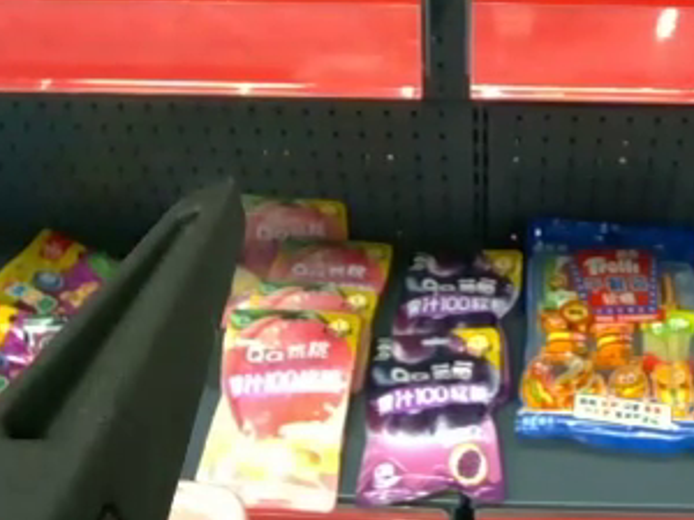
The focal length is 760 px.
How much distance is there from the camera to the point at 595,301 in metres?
0.634

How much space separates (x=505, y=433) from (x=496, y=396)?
0.032 meters

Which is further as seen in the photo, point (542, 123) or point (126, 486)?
point (542, 123)

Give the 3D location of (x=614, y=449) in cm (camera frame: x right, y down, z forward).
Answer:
(20.8, 14.9, 56.2)

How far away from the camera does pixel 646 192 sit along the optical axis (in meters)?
0.679

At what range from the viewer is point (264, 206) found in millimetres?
769

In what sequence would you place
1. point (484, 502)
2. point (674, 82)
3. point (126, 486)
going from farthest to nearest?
point (484, 502), point (674, 82), point (126, 486)

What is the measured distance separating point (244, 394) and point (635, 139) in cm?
39.9

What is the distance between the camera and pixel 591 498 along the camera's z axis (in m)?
0.544

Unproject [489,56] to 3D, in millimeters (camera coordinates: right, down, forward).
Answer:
(53, -75, 273)

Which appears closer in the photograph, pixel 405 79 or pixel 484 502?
pixel 405 79

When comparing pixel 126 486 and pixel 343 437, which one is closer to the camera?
pixel 126 486

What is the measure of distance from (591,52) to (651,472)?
0.399 meters

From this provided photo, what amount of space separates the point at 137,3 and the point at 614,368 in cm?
45.0

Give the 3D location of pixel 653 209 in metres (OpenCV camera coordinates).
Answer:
(0.297, -0.049, 0.692)

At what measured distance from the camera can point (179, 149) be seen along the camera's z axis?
2.413 ft

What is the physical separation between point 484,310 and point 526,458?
0.144 m

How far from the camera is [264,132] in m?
0.705

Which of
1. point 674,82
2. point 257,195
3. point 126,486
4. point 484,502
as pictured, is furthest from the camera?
point 257,195

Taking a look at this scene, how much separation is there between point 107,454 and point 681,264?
2.163 feet

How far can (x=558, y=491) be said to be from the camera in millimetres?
552

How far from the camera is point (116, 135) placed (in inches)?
29.01

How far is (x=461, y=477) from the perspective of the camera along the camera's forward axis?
56.1cm
